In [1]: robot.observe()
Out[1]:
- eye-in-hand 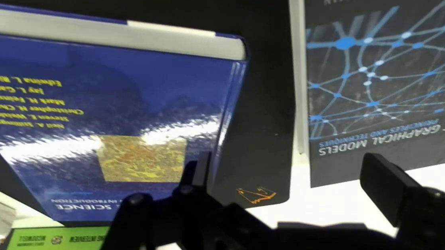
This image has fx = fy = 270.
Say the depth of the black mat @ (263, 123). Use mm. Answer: 286 mm
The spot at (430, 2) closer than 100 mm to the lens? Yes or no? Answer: no
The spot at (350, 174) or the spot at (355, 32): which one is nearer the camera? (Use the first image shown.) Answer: the spot at (355, 32)
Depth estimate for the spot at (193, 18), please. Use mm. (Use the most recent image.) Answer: 191 mm
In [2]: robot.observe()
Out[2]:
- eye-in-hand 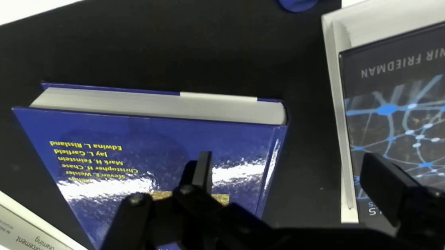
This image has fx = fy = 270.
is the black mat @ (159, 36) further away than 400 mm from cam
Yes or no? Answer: no
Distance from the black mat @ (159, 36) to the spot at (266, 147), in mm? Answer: 106 mm
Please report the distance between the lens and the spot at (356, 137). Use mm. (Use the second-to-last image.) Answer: 235 mm
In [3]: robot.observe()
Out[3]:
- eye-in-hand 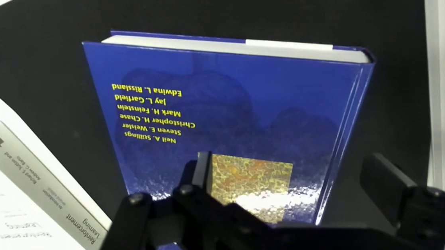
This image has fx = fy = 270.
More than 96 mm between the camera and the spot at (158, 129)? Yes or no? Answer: yes
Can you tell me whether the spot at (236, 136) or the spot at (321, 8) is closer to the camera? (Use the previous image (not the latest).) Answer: the spot at (321, 8)
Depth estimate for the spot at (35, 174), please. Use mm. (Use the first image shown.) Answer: 260 mm
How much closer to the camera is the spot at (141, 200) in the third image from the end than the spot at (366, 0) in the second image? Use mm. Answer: 55 mm
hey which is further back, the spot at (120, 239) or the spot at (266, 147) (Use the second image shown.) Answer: the spot at (266, 147)
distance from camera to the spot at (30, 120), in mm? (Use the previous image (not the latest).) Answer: 193 mm
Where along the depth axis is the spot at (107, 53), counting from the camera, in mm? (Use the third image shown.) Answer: 186 mm
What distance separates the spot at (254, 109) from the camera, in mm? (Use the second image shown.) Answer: 203 mm
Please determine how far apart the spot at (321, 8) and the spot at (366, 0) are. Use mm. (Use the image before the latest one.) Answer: 26 mm
